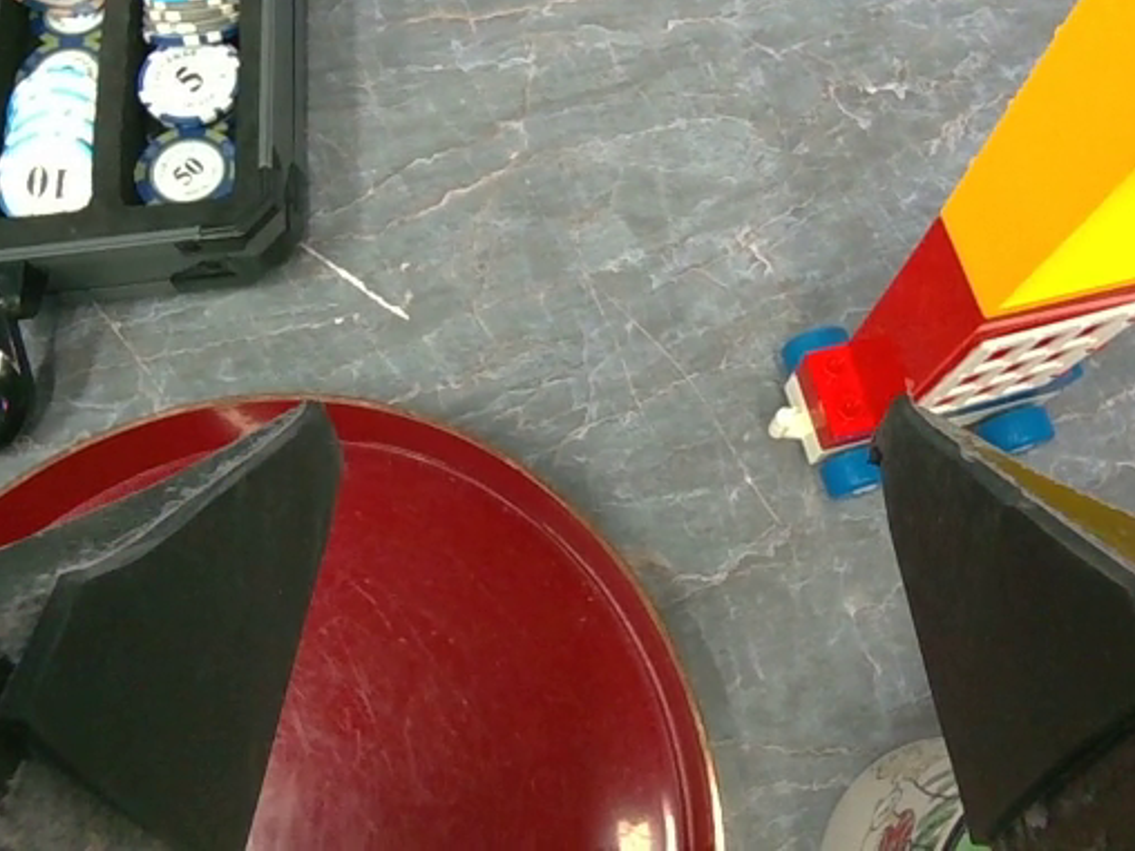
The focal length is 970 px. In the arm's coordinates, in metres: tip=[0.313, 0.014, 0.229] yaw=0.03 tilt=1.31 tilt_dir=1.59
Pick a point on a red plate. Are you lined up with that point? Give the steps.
Red plate: at (492, 718)
Going straight down, the gripper lands at: (601, 613)
Gap right in the picture ≈ -0.037 m
Gap up in the picture ≈ -0.035 m
Picture right, in the arm's axes = (cos(yaw), sin(yaw)) = (cos(0.03), sin(0.03)) = (1.000, 0.030)
Picture up, in the arm's axes = (-sin(yaw), cos(yaw)) = (-0.030, 1.000)
Move = gap right × picture right + gap up × picture up = -0.037 × (1.000, 0.030) + (-0.035) × (-0.030, 1.000) = (-0.036, -0.036) m
Target = tip + move = (0.313, 0.014) + (-0.036, -0.036) = (0.277, -0.022) m
Length of the move = √((-0.036)² + (-0.036)²) = 0.051 m
Lined up (within 0.02 m)? 0.051 ≥ 0.02, so no
